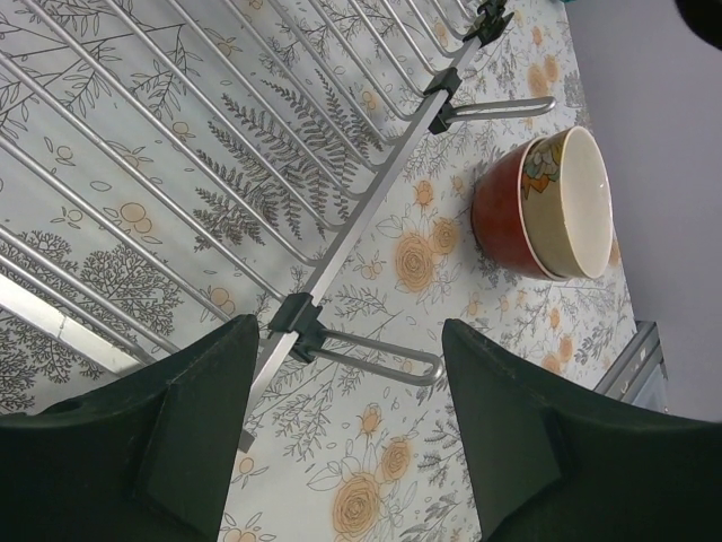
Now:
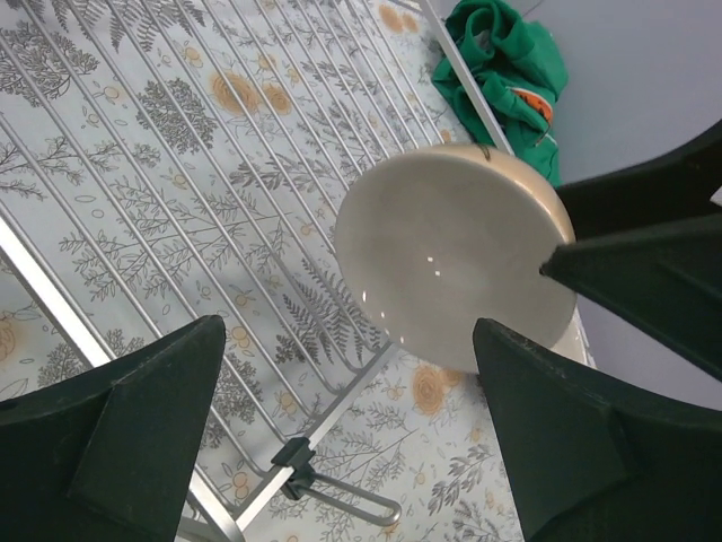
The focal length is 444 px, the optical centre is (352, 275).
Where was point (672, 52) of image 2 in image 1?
out of view
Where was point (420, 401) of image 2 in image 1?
[405, 277]
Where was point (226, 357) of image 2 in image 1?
[114, 249]
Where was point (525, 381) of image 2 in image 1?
on the gripper
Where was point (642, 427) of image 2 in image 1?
on the gripper
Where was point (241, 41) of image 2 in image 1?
out of view
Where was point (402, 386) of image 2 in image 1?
[380, 261]
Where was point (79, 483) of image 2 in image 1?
on the gripper
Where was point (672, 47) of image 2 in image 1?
out of view
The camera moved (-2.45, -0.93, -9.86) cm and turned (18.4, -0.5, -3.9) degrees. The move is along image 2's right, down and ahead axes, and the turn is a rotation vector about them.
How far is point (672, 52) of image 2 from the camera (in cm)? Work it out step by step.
Match in image 1: out of view, so can't triangulate
Depth by eye ≈ 58.1 cm
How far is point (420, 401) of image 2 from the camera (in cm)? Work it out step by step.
Match in image 1: (405, 277)
Lens distortion: small
Corrected for the turn = (405, 277) rotated by (-18.4, 0.5, 3.9) degrees = (407, 429)
Parallax in y = 429 − 401 = 28 px
Pixels from centre = 429 − 275 = 154 px
Depth = (focal length × move down − pixels from centre × move ahead) / parallax = (444 × (-0.93) − 154 × (-9.86)) / 28 = (-412.92 − (-1518.44)) / 28 = 1105.52 / 28 = 39.5 cm
